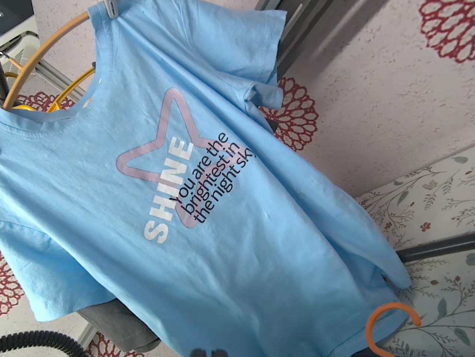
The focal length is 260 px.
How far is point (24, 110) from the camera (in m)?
0.33
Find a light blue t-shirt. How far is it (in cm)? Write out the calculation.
Location: (154, 202)
Edge pixels: (22, 286), (298, 155)
Span in pixels = sqrt((298 - 22)^2 + (286 - 155)^2) = 306 px
True span ≈ 40.8 cm
Depth = focal length * true span / span in pixels = 260 * 40.8 / 306 = 34.7 cm
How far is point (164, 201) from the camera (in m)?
0.37
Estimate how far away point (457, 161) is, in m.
0.45
